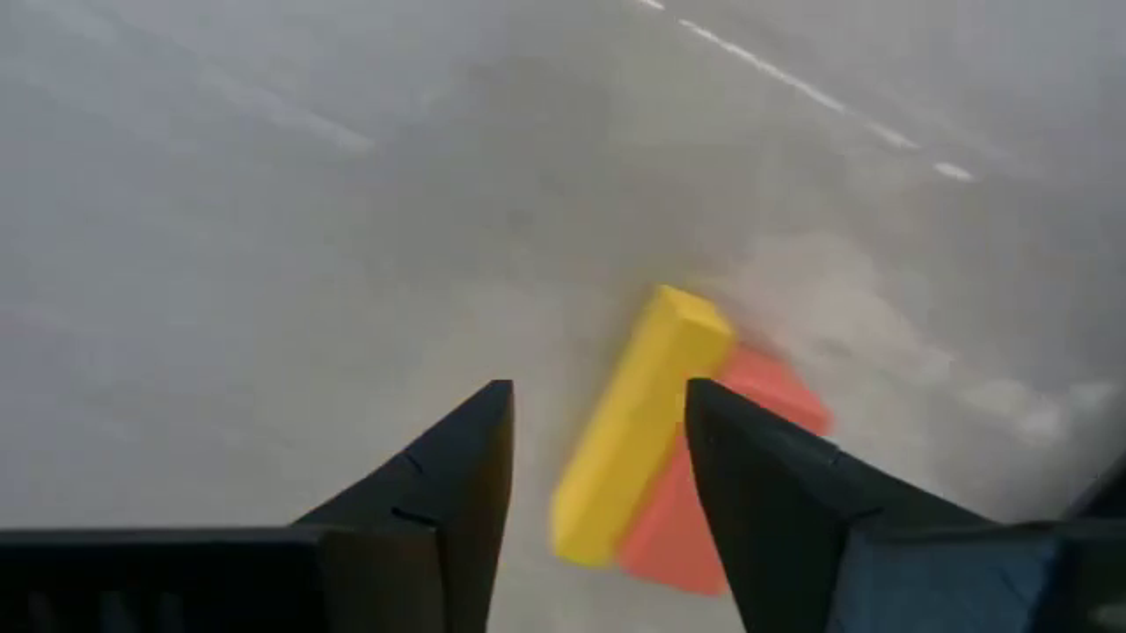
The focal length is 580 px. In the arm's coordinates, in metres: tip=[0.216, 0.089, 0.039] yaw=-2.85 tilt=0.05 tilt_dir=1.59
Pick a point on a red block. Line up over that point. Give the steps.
Red block: pixel (665, 554)
Where the gripper would land: (602, 316)
Error right in the image: about 0.016 m
Error up in the image: about -0.053 m
Image right, in the arm's axes = (cos(yaw), sin(yaw)) = (cos(-2.85), sin(-2.85)) = (-0.958, -0.287)
Image up, in the arm's axes = (-sin(yaw), cos(yaw)) = (0.287, -0.958)
Move = error right * image right + error up * image up = 0.016 * (-0.958, -0.287) + (-0.053) * (0.287, -0.958) = (-0.031, 0.046) m
Goal = tip + move = (0.216, 0.089) + (-0.031, 0.046) = (0.185, 0.135) m
Length of the move = sqrt((-0.031)^2 + 0.046^2) = 0.055 m
Lined up to begin with (within 0.02 m)? 0.055 >= 0.02, so no
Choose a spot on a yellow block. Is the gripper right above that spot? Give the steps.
Yellow block: pixel (681, 341)
Where the gripper would land: (602, 316)
Error right in the image: about 0.016 m
Error up in the image: about 0.004 m
Image right, in the arm's axes = (cos(yaw), sin(yaw)) = (cos(-2.85), sin(-2.85)) = (-0.958, -0.287)
Image up, in the arm's axes = (-sin(yaw), cos(yaw)) = (0.287, -0.958)
Move = error right * image right + error up * image up = 0.016 * (-0.958, -0.287) + 0.004 * (0.287, -0.958) = (-0.014, -0.008) m
Goal = tip + move = (0.216, 0.089) + (-0.014, -0.008) = (0.202, 0.081) m
Length of the move = sqrt((-0.014)^2 + (-0.008)^2) = 0.016 m
Lined up (within 0.02 m)? 0.016 < 0.02, so yes
